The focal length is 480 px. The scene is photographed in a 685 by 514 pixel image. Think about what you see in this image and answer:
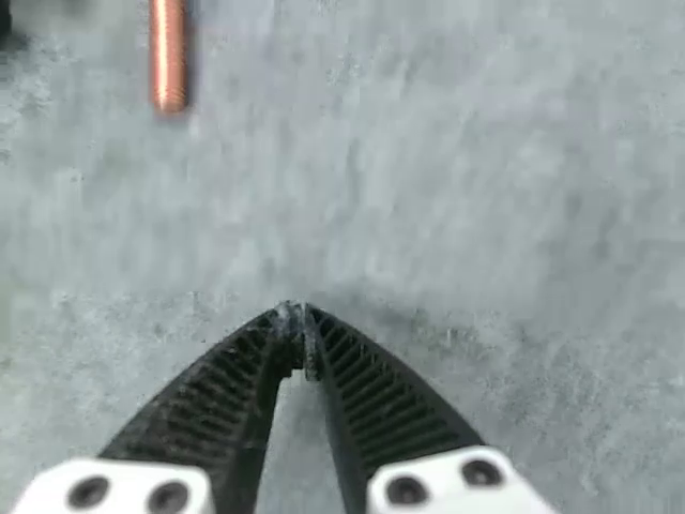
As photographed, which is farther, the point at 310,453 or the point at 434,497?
the point at 310,453

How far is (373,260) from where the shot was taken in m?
0.146

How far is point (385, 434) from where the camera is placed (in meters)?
0.089

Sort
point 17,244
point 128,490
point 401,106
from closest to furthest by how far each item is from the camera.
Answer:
point 128,490
point 17,244
point 401,106

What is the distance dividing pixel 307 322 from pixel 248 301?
0.025 m

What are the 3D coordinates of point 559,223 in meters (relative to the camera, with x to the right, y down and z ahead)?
(0.070, -0.008, 0.153)

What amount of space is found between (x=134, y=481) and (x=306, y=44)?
0.126 m

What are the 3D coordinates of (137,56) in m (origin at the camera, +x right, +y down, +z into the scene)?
(-0.058, -0.056, 0.142)

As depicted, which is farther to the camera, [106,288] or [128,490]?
[106,288]

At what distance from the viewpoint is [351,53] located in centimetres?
15.2

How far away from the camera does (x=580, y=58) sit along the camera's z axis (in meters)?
0.165

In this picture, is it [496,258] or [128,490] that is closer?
[128,490]

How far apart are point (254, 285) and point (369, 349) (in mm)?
44

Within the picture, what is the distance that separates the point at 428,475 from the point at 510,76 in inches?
5.21

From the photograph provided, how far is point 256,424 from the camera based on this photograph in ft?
0.310

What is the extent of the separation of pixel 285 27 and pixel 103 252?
0.281 feet

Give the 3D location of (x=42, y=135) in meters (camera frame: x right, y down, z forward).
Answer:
(-0.083, -0.032, 0.137)

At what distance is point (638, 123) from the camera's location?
0.164 metres

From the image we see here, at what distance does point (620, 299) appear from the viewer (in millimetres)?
153

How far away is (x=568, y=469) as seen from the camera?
0.141 metres

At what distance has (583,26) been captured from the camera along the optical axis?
165 mm

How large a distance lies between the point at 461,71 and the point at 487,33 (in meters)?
0.016

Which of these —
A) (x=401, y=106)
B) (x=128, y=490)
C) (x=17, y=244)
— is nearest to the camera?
(x=128, y=490)
